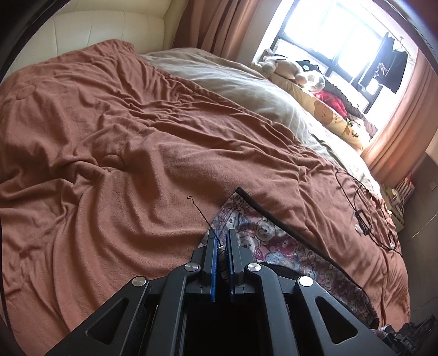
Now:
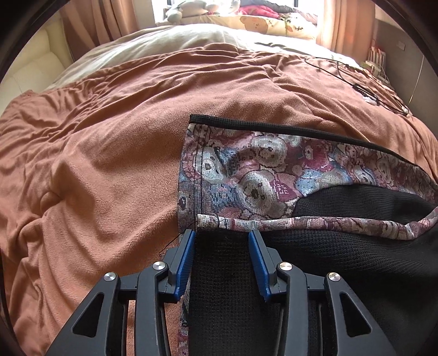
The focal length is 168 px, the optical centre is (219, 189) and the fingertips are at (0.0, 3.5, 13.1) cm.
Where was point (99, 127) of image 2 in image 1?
[177, 143]
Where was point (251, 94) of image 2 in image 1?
[277, 191]
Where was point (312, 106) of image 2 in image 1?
[308, 217]
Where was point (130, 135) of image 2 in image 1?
[198, 171]
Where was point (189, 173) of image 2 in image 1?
[220, 218]
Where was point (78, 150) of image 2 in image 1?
[158, 150]
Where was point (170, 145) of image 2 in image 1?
[217, 194]
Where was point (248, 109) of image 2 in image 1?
[269, 201]
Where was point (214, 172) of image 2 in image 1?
[232, 225]
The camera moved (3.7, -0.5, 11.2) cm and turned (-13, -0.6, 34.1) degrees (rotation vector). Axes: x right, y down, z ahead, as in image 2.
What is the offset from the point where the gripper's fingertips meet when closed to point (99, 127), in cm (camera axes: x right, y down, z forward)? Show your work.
In image 1: (177, 143)
Lens distortion: too large to triangulate
Depth by eye ≈ 18.2 cm
Right of the camera ≈ -17.3 cm
Down from the camera ≈ -8.9 cm
From the fingertips = (right, down, depth) - fingertips = (-17.3, -8.9, 18.2) - (0.0, 3.5, 13.1) = (-17.3, -12.4, 5.1) cm
Is that point where the fingertips would close? no
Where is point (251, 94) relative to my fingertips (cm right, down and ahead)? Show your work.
In image 1: (277, 191)
Lens distortion: too large to triangulate
Depth by eye ≈ 19.3 cm
Right of the camera ≈ 4.2 cm
Down from the camera ≈ -12.5 cm
From the fingertips = (right, down, depth) - fingertips = (4.2, -12.5, 19.3) - (0.0, 3.5, 13.1) = (4.2, -16.0, 6.2) cm
Is that point where the fingertips would close? no
